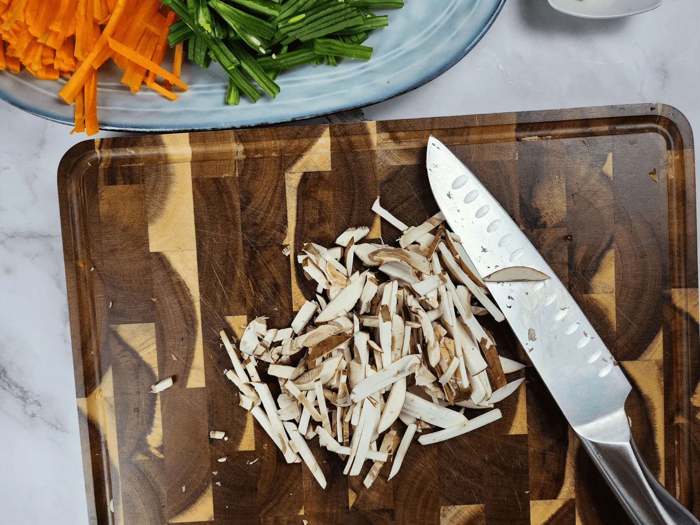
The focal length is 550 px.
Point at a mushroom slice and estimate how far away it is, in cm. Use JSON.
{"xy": [460, 428], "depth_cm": 29.0}
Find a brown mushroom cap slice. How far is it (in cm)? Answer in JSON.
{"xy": [516, 275], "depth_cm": 28.3}
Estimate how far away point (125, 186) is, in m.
0.300
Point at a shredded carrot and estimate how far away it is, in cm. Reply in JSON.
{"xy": [145, 63], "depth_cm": 27.5}
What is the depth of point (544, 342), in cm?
28.3
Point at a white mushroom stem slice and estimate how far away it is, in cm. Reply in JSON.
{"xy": [364, 435], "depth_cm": 28.5}
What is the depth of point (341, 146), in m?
0.295
